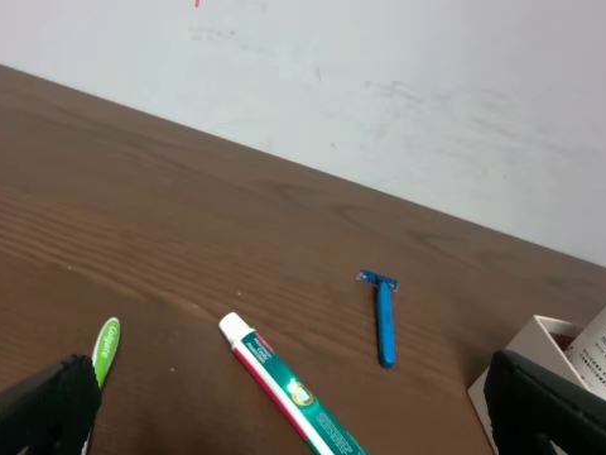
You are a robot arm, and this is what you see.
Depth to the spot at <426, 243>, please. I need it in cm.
~53.5cm

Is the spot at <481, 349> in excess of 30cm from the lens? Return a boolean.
true

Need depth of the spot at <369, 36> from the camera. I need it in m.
~0.516m

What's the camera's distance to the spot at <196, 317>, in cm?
~31.3cm

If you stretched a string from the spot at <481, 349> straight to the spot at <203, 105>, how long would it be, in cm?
~46.5cm

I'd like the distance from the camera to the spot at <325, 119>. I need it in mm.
~577mm

